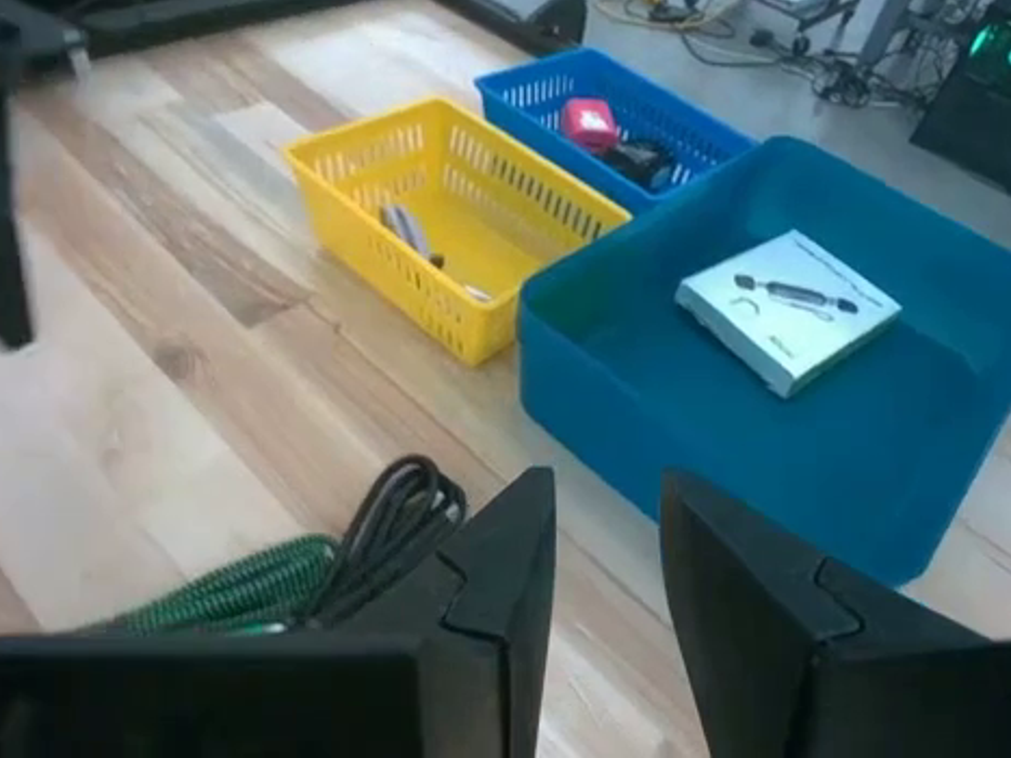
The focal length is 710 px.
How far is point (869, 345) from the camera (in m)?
0.416
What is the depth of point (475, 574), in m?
0.070
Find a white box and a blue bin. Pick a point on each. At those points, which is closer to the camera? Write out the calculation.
White box: at (782, 302), depth ≈ 39.7 cm
Blue bin: at (849, 458), depth ≈ 35.5 cm
Compare the depths: 35.5 < 39.7
Answer: blue bin
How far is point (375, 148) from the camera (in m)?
0.398
